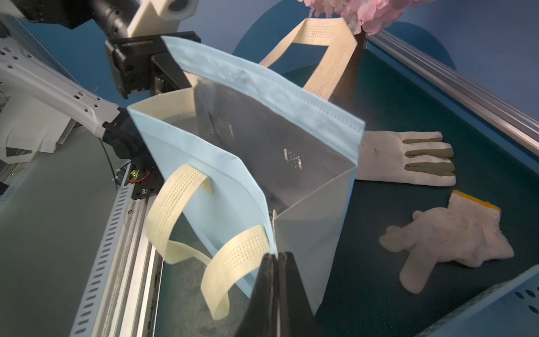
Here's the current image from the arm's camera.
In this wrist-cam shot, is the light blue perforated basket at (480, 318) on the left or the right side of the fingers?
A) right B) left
A
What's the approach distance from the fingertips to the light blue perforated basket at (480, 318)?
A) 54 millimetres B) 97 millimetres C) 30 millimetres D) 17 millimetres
A
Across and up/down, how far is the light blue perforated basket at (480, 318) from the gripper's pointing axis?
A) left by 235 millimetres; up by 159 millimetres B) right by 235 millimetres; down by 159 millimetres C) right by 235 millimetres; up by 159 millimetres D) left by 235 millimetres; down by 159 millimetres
B
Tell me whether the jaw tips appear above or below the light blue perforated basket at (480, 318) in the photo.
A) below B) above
B
